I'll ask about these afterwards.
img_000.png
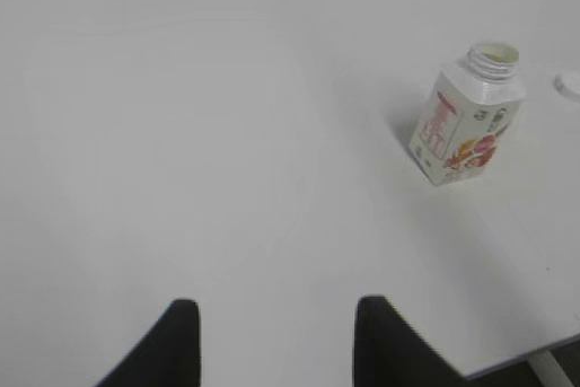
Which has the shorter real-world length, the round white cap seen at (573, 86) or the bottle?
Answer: the round white cap
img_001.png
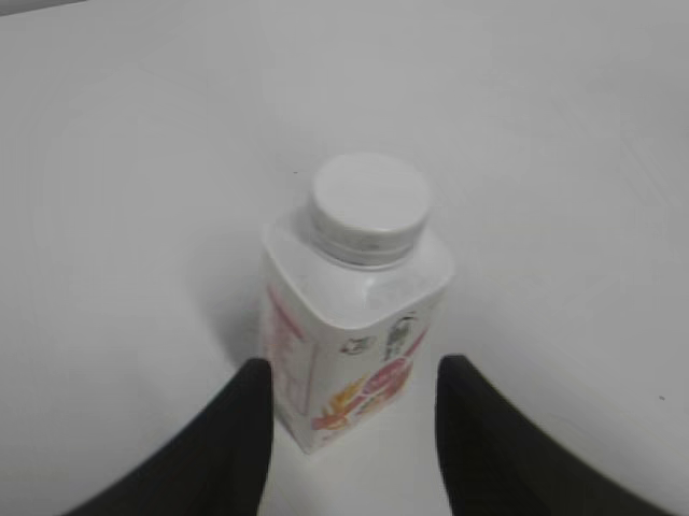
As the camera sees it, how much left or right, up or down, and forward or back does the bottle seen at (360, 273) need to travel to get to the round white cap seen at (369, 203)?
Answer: right 3 mm, up 22 mm, back 4 mm
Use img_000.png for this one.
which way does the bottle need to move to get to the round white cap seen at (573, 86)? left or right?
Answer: right
